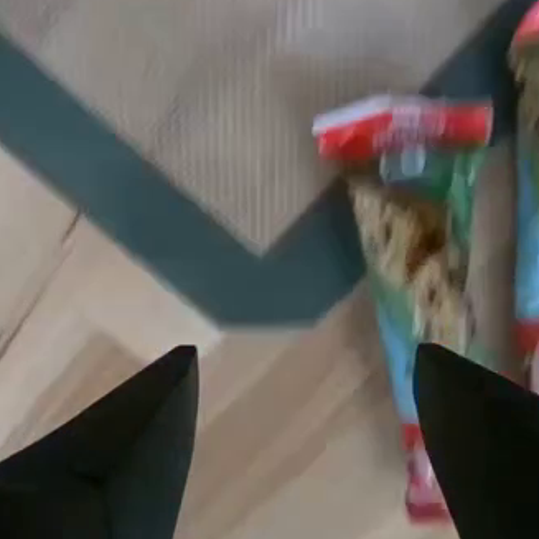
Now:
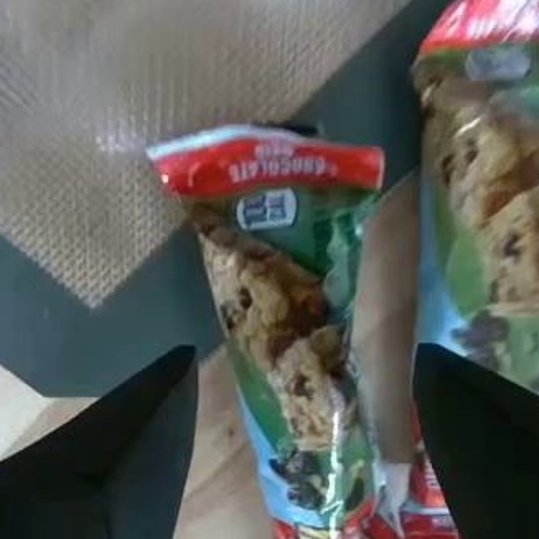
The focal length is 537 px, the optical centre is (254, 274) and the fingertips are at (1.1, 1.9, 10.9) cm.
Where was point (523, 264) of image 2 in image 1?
out of view
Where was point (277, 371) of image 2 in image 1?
[413, 286]
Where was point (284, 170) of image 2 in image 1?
[413, 134]
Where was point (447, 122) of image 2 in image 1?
[537, 91]
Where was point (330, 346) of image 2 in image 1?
[454, 268]
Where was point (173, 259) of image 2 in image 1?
[324, 211]
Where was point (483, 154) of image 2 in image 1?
out of view
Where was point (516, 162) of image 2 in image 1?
out of view
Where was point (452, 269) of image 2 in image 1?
out of view
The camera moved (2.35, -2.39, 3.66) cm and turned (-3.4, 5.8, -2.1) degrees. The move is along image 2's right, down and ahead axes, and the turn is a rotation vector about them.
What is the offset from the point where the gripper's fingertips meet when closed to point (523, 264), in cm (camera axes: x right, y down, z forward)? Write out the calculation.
Same point in image 1: out of view, so can't triangulate
Depth: about 11.1 cm
Right of the camera = (x - centre x) * depth / focal length = (523 - 254) * 11.1 / 537 = 5.6 cm
Down from the camera = (y - centre y) * depth / focal length = (264 - 274) * 11.1 / 537 = -0.2 cm
From the fingertips = (right, down, depth) - fingertips = (5.6, -0.2, 11.1) - (1.1, 1.9, 10.9) = (4.5, -2.1, 0.2) cm
Would closing now pinch that exact spot? no
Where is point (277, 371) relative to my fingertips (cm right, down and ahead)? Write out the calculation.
Same point in image 1: (413, 286)
Lens distortion: small
With the camera's turn undone = (413, 286) rotated by (3.4, -5.8, 2.1) degrees = (355, 259)
Shift in y = 259 - 371 = -112 px
Pixels from centre = 259 - 274 = -15 px
Depth = (focal length * move down - pixels from centre * move ahead) / shift = (537 * (-2.39) - (-15) * 3.66) / (-112) = (-1283.43 - (-54.9)) / (-112) = -1228.53 / (-112) = 11.0 cm
Right of the camera = (x - centre x) * depth / focal length = (277 - 254) * 11.0 / 537 = 0.5 cm
Down from the camera = (y - centre y) * depth / focal length = (371 - 274) * 11.0 / 537 = 2.0 cm
From the fingertips = (right, down, depth) - fingertips = (0.5, 2.0, 11.0) - (1.1, 1.9, 10.9) = (-0.6, 0.1, 0.1) cm
Would closing now pinch that exact spot? yes
